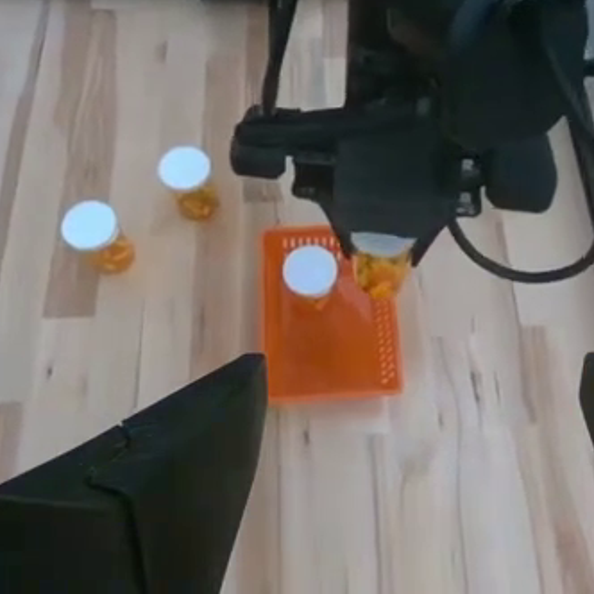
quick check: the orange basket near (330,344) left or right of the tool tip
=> left
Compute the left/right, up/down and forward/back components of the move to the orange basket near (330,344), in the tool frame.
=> left by 4.8 centimeters, down by 19.0 centimeters and forward by 37.9 centimeters
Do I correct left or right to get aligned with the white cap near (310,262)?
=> left
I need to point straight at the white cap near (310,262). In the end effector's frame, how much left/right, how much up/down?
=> left by 6.2 centimeters and down by 10.6 centimeters
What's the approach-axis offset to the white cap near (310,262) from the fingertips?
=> 36.5 centimeters
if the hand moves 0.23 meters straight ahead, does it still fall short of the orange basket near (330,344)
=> yes
